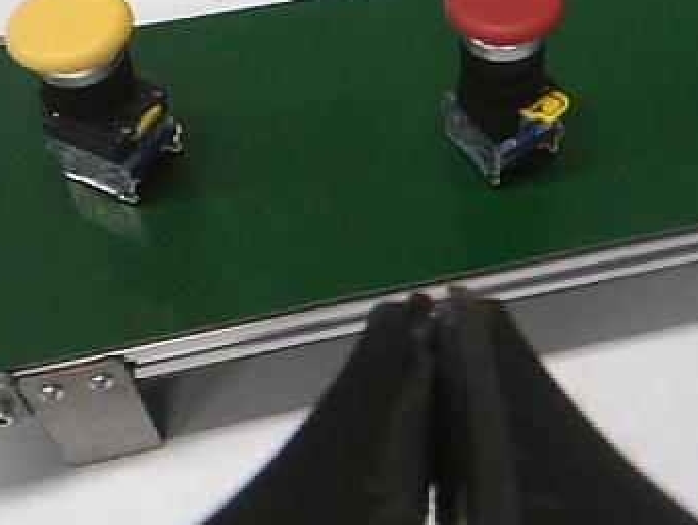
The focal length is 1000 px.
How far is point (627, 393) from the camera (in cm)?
39.0
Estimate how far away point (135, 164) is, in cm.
34.6
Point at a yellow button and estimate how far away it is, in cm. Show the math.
Pixel: (74, 23)
Edge pixels: (9, 27), (131, 27)
Span in pixels = 131 - 9 = 122 px
Actual span: about 3.7 cm
Depth = focal length * actual span / span in pixels = 1000 * 3.7 / 122 = 30.3 cm
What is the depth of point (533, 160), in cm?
36.9
